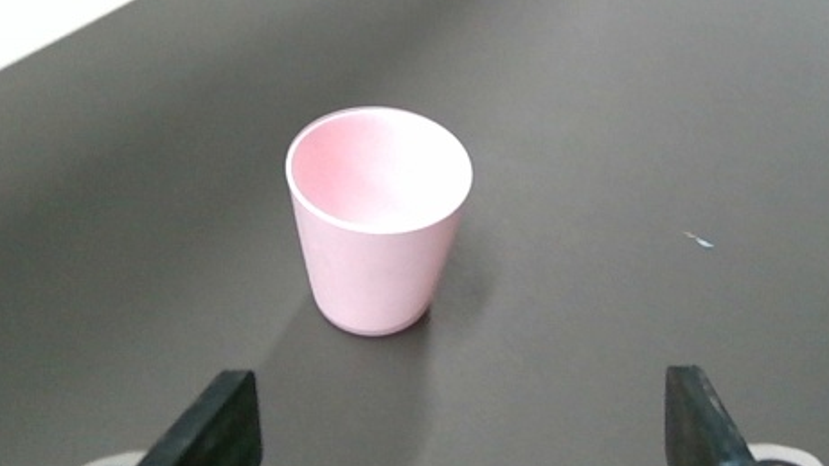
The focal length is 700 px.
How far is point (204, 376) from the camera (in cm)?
29.1
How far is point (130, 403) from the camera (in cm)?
27.7
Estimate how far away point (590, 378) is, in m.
0.32
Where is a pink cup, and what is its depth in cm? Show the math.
Position in the image: (378, 175)
Endpoints: (366, 109), (409, 324)
Apparent span = sqrt((409 - 366)^2 + (324 - 109)^2) = 219 px
Real span ≈ 9.9 cm
Distance from the camera = focal length * real span / apparent span = 700 * 9.9 / 219 = 31.6 cm
